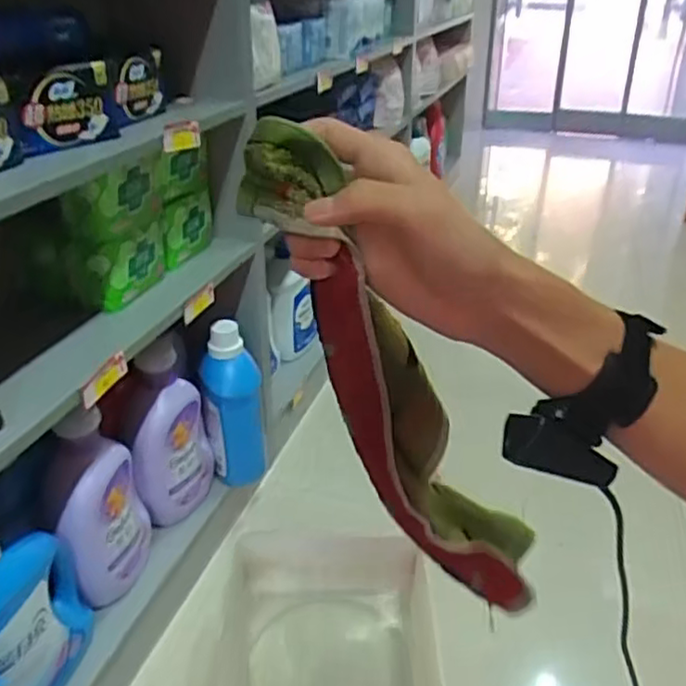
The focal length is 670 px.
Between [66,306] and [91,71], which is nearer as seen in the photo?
[91,71]

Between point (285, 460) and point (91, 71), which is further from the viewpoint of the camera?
point (285, 460)

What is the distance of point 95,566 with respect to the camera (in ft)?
3.133

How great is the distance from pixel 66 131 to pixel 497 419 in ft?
2.454

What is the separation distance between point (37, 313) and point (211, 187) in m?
0.367

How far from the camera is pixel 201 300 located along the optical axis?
1011 mm

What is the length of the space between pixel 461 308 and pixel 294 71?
1.135m

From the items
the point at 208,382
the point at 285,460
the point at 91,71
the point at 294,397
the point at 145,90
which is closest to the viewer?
the point at 91,71

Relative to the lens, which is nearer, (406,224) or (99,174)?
(406,224)

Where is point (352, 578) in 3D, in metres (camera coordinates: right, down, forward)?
(0.016, 0.396, 1.134)

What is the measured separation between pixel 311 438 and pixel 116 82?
771mm

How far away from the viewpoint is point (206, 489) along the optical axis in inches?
47.53

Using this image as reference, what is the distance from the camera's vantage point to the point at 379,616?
1141 millimetres

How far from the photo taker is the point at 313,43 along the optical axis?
1438mm

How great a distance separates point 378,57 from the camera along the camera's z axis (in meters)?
1.845

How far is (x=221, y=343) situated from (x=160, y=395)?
14.4cm

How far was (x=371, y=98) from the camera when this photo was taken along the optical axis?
6.402 feet

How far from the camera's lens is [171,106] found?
1.019 m

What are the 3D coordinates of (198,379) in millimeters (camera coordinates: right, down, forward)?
(-246, 62, 1147)

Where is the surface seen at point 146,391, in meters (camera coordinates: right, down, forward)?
(-0.320, 0.080, 1.101)

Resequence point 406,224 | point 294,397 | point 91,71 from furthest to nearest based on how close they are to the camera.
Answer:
point 294,397
point 91,71
point 406,224

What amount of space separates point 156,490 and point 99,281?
0.366m

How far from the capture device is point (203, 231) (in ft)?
3.632
